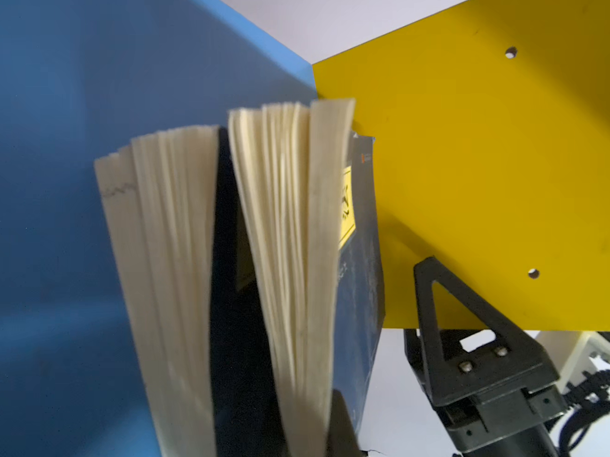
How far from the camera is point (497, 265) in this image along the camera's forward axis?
0.204 meters

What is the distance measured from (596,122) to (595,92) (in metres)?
0.015

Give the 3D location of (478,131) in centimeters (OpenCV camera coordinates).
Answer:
(10.4, -5.4, 19.1)

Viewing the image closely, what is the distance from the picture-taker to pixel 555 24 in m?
0.169

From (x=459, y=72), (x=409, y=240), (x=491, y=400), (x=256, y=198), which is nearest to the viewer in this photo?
(x=256, y=198)

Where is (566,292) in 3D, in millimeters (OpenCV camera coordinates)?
(159, 37, 193)

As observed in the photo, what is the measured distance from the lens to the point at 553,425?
19.3 cm

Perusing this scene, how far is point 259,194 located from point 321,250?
1.7cm

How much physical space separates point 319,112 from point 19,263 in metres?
0.067

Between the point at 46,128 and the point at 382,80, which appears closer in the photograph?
the point at 46,128

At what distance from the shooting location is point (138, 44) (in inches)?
3.42

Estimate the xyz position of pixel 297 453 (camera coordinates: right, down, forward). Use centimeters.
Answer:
(-0.2, 4.7, 6.9)

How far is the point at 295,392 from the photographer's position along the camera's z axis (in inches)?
2.71

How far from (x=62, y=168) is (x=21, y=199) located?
0.010m

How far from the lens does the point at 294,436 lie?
0.069m

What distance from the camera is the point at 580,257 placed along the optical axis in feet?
0.614

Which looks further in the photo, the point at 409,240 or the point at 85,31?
the point at 409,240

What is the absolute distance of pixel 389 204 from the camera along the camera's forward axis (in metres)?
0.219

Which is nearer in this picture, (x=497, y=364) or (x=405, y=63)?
(x=497, y=364)

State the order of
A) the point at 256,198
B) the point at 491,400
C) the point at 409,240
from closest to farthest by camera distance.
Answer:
1. the point at 256,198
2. the point at 491,400
3. the point at 409,240

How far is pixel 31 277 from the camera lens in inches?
2.55

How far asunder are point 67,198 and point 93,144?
13 mm
